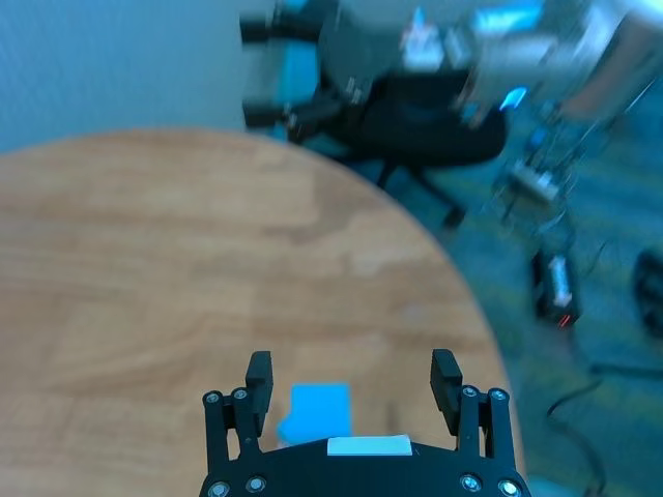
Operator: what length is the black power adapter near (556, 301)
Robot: The estimate for the length of the black power adapter near (556, 301) is 23 cm.
